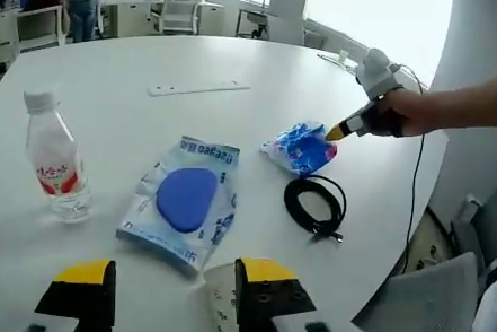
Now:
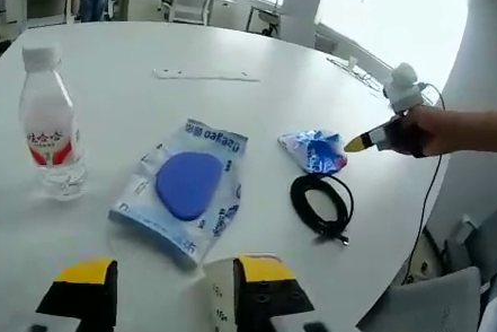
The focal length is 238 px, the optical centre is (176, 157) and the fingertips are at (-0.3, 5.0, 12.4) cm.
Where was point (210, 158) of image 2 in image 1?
[205, 172]
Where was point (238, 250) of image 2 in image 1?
[236, 255]
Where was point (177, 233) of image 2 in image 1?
[178, 245]
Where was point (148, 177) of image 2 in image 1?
[148, 196]
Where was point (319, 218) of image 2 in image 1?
[313, 219]
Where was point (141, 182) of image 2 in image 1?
[143, 201]
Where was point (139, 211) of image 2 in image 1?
[142, 228]
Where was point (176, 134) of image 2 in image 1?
[172, 152]
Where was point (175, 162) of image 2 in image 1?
[172, 178]
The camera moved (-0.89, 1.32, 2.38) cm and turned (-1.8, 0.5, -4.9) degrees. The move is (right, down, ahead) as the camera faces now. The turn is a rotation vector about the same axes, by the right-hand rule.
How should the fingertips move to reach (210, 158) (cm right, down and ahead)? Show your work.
Match in image 1: (205, 172)
Lens distortion: small
With the camera's turn undone = (205, 172) rotated by (1.8, -0.5, 4.9) degrees = (202, 167)
Shift in y = 167 - 158 = 9 px, too small to triangulate
Estimated depth ≈ 32.6 cm
Right of the camera = (x - centre x) × depth / focal length = (210 - 176) × 32.6 / 238 = 4.7 cm
Down from the camera = (y - centre y) × depth / focal length = (158 - 157) × 32.6 / 238 = 0.1 cm
Offset = (right, down, depth) - fingertips = (4.7, 0.1, 32.6) - (-0.3, 5.0, 12.4) = (5.0, -4.9, 20.2) cm
Between the fingers? no
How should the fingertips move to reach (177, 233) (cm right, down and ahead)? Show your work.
Match in image 1: (178, 245)
Lens distortion: small
With the camera's turn undone = (178, 245) rotated by (1.8, -0.5, 4.9) degrees = (169, 236)
Shift in x = 169 - 177 = -8 px, too small to triangulate
Estimated depth ≈ 23.8 cm
Right of the camera ≈ 0.1 cm
Down from the camera ≈ 7.9 cm
Offset = (right, down, depth) - fingertips = (0.1, 7.9, 23.8) - (-0.3, 5.0, 12.4) = (0.4, 2.9, 11.4) cm
Between the fingers? no
